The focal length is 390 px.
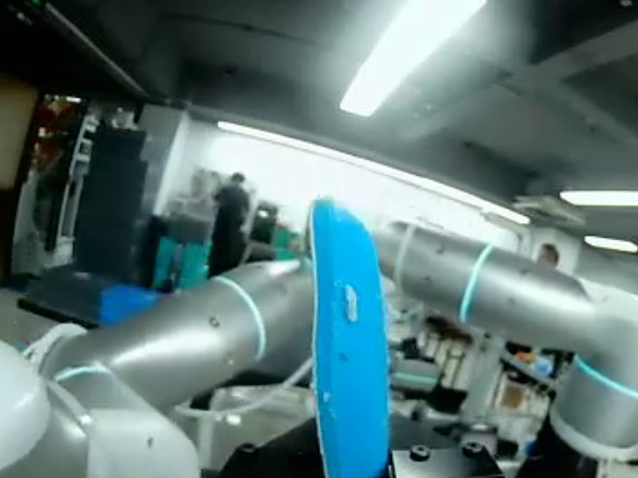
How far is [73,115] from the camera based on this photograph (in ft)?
10.810

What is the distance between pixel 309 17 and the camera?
303.6 centimetres

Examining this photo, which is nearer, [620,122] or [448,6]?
[448,6]

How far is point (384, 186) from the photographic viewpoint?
5315mm

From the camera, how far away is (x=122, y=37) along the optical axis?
3441 millimetres

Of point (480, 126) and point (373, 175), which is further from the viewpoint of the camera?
point (373, 175)

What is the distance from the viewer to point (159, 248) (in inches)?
73.95

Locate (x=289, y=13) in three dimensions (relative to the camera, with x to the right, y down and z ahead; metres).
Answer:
(-0.320, -2.058, 3.063)

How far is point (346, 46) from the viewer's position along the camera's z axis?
3403 millimetres

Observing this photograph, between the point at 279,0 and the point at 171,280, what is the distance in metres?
2.532

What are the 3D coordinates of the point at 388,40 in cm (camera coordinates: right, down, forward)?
(35.0, -112.0, 192.3)

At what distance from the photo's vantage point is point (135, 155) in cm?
164.0

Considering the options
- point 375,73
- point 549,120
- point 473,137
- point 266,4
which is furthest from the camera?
point 473,137

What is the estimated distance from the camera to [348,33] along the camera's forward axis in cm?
315.2

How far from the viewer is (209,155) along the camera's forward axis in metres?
5.209

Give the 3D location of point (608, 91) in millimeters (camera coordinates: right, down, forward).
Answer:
(2416, -1375, 2448)

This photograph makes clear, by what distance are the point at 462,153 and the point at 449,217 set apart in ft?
3.129

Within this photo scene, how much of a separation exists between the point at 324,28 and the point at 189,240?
2438 millimetres

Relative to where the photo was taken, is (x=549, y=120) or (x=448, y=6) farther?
(x=549, y=120)

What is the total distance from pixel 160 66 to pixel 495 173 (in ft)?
15.948

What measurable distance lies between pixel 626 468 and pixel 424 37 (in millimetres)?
3682

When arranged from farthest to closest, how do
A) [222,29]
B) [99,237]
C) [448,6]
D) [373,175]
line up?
[373,175], [222,29], [99,237], [448,6]

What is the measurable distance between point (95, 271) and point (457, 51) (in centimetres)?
309.2
